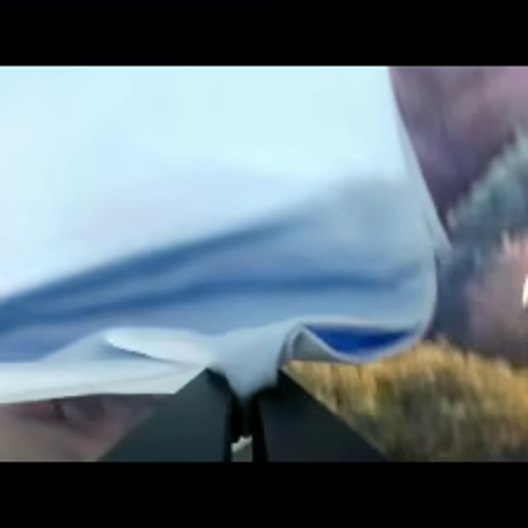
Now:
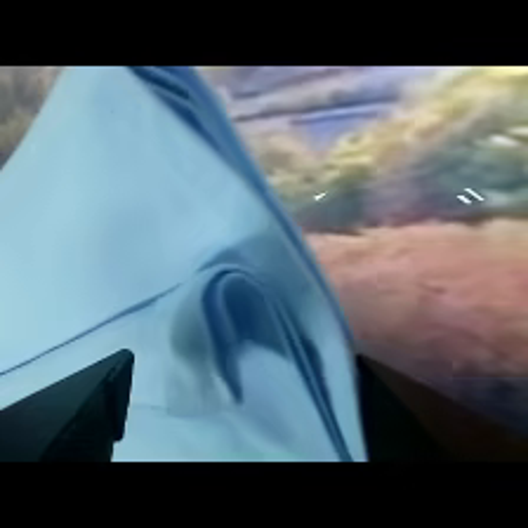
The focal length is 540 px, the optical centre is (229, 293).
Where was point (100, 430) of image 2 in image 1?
on the gripper
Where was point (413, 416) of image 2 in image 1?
on the gripper
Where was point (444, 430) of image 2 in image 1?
on the gripper
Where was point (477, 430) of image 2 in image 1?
on the gripper
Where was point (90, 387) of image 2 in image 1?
on the gripper
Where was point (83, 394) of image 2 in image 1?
on the gripper
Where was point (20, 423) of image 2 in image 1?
on the gripper
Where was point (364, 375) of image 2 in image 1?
on the gripper
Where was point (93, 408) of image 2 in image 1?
on the gripper
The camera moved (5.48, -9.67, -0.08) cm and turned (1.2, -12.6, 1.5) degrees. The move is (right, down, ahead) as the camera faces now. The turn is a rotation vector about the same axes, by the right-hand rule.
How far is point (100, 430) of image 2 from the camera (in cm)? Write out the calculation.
Match in image 1: it moves with the camera, so can't triangulate
Depth by eye ≈ 14.2 cm
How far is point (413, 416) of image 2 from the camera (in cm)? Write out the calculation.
Match in image 1: it moves with the camera, so can't triangulate
Depth by eye ≈ 12.3 cm
